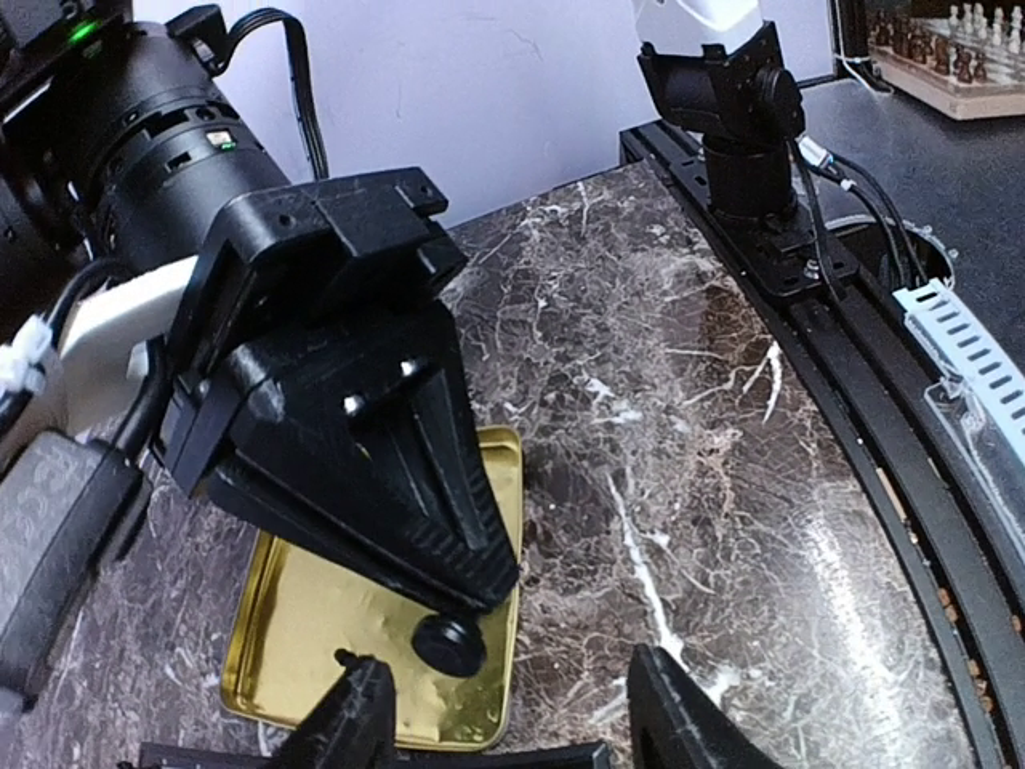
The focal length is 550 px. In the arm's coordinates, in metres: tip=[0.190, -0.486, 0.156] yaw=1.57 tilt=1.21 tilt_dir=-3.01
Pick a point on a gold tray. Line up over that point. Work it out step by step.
Gold tray: at (305, 609)
Going straight down, the gripper lands at: (630, 743)
Gap right in the image ≈ -0.175 m
Gap up in the image ≈ 0.081 m
Image right, in the arm's axes = (cos(yaw), sin(yaw)) = (cos(1.57), sin(1.57)) = (0.001, 1.000)
Image up, in the arm's axes = (-sin(yaw), cos(yaw)) = (-1.000, 0.001)
Move = gap right × image right + gap up × image up = -0.175 × (0.001, 1.000) + 0.081 × (-1.000, 0.001) = (-0.081, -0.175) m
Goal = tip + move = (0.190, -0.486) + (-0.081, -0.175) = (0.109, -0.661) m
Distance to move = √((-0.081)² + (-0.175)²) = 0.193 m
Lined up before moving (within 0.02 m)? 0.193 ≥ 0.02, so no
